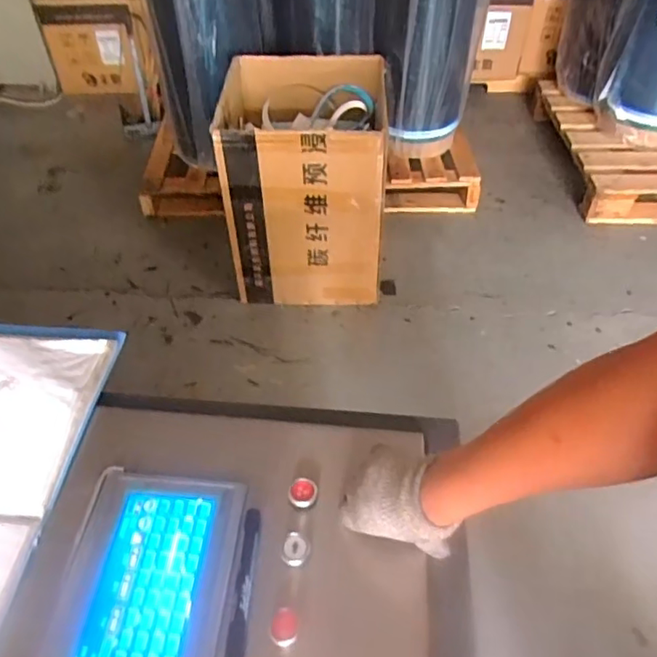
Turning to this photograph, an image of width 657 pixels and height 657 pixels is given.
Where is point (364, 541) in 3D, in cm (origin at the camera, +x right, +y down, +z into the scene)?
(3.3, 19.6, 54.2)

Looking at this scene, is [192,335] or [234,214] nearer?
[234,214]

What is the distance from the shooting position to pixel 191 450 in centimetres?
61.4

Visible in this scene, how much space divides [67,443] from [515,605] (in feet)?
3.132

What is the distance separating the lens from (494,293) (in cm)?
180.9

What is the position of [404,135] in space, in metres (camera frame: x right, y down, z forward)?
(0.270, -0.688, 2.035)

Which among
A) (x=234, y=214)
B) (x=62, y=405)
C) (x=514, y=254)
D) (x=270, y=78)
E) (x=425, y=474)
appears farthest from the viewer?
(x=514, y=254)

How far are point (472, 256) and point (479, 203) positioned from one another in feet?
1.156

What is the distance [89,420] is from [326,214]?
1048mm

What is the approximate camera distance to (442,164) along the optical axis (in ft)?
6.932

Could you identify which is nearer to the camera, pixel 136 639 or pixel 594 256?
pixel 136 639

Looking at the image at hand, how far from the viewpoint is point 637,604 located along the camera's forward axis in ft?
3.822

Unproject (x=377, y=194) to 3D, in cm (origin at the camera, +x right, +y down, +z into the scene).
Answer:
(13.0, -35.7, 152.3)

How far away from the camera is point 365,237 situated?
1.609 metres

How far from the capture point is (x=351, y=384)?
160.6cm

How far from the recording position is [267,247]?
1.637 meters

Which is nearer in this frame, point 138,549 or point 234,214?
point 138,549

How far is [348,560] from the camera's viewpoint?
53.4 cm

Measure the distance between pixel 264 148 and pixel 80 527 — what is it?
1.049 metres

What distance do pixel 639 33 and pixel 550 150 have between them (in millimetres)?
478

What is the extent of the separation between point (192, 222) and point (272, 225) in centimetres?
53.8

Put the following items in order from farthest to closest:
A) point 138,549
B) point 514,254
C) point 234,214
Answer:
point 514,254, point 234,214, point 138,549

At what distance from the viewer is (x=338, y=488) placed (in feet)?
1.878
